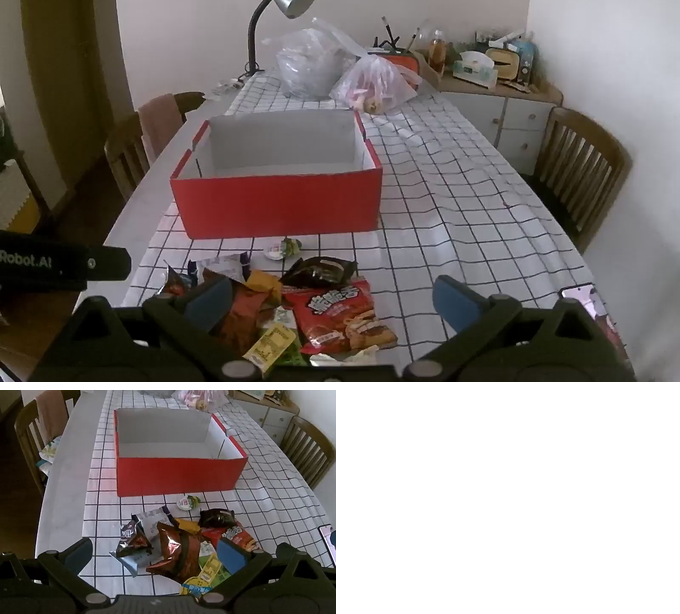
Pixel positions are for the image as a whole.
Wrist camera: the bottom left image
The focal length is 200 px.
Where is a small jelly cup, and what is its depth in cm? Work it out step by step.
Location: (187, 502)
Endpoints: (179, 508), (198, 497)
Apparent span = sqrt((198 - 179)^2 + (508 - 497)^2) = 22 px
True span: about 4.8 cm
Depth = focal length * true span / apparent span = 200 * 4.8 / 22 = 43.6 cm
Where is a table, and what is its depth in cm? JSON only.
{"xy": [64, 487], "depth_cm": 42.2}
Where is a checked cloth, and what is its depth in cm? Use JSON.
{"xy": [263, 484], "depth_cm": 50.2}
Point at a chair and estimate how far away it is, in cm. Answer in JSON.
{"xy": [31, 412], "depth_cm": 67.8}
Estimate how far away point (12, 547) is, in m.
1.05
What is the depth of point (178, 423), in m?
0.54
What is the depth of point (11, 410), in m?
2.23
